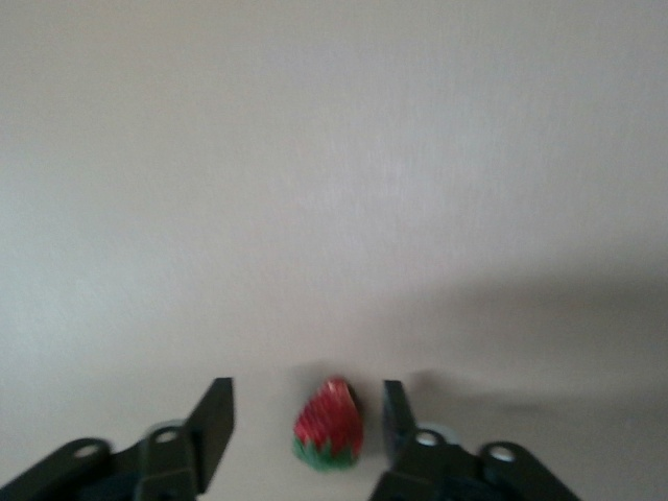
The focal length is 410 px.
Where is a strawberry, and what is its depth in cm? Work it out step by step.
Position in the image: (328, 427)
Endpoints: (295, 423), (362, 423)
Size in the image = 362 - 295 = 67 px
Physical size ~ 3.0 cm
Depth = focal length * physical size / size in the image = 410 * 3.0 / 67 = 18.4 cm
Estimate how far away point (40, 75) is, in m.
0.266
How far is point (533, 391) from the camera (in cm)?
16.2
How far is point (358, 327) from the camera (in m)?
0.189
